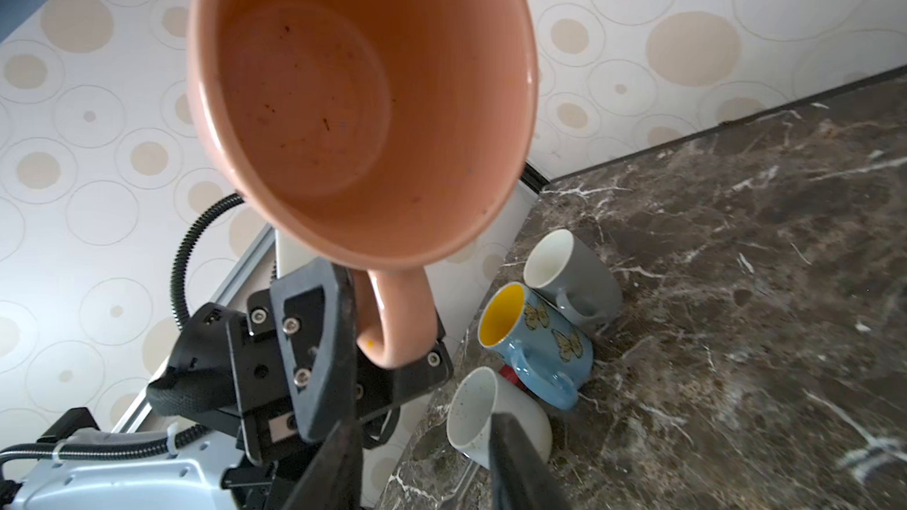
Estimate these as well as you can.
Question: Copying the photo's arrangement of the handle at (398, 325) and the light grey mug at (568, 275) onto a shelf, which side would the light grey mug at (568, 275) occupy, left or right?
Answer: right

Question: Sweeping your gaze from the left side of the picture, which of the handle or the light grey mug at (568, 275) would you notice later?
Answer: the light grey mug

